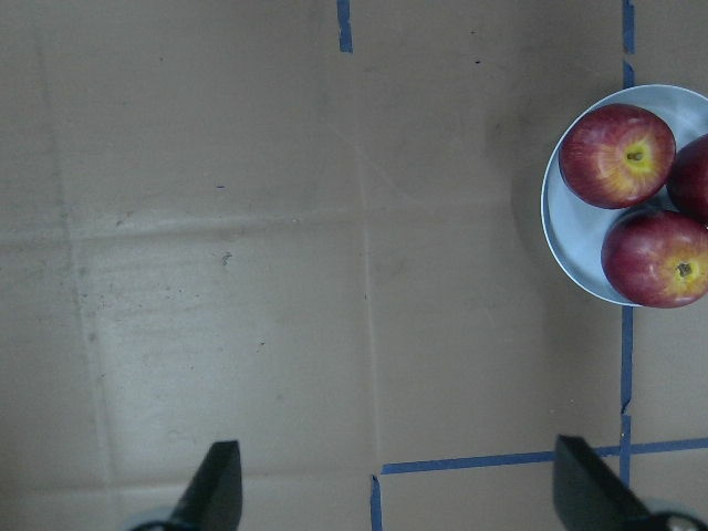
Operator: State whether the plate located at column 558, row 237 appears left or right of the gripper.
Robot: right
Operator: How much farther forward along the gripper's pointing direction is the plate located at column 558, row 237 than the fingertips in cm? A rough figure will do.
Robot: 29
